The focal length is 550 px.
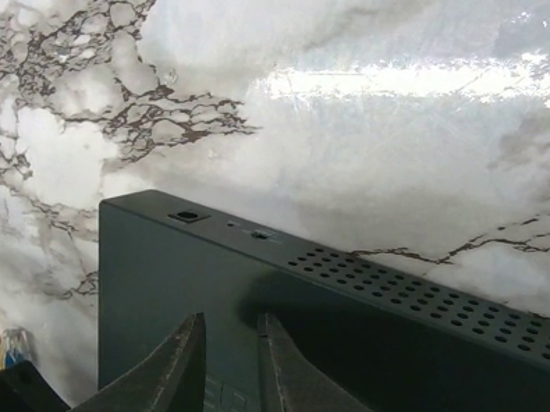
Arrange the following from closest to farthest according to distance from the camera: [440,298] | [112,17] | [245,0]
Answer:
[440,298] < [245,0] < [112,17]

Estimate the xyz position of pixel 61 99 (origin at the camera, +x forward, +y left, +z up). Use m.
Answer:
(0.220, 0.085, 0.043)

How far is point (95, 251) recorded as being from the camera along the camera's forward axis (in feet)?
0.741

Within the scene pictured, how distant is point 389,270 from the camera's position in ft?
0.497

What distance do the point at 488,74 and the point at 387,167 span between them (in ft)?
0.109

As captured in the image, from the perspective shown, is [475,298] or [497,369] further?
[475,298]

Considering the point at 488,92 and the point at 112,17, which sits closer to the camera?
the point at 488,92

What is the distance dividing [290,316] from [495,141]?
6.7 cm

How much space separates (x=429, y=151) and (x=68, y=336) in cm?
18.7

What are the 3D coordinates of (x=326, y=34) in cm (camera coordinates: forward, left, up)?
(15.4, -1.4, 4.7)

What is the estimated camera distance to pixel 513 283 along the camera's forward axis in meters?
0.138

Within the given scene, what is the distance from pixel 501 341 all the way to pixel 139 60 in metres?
0.145

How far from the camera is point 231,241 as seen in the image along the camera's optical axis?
0.159m

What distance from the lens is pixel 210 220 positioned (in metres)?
0.173

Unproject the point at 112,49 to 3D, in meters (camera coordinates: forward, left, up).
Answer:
(0.200, 0.059, 0.056)

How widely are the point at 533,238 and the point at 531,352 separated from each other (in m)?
0.030

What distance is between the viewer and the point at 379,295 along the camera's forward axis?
13.7cm

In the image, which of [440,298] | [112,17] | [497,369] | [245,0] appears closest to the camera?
[497,369]

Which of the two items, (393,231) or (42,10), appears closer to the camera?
(393,231)

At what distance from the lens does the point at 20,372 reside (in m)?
0.220

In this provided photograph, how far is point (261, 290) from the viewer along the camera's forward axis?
0.149 m

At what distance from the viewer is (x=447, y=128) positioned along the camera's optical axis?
0.462 ft

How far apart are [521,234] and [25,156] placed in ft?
0.665
